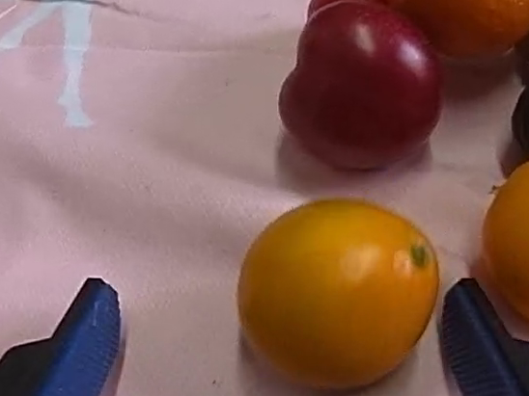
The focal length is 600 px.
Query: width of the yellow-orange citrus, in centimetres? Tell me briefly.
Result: The physical width of the yellow-orange citrus comes out to 4cm.
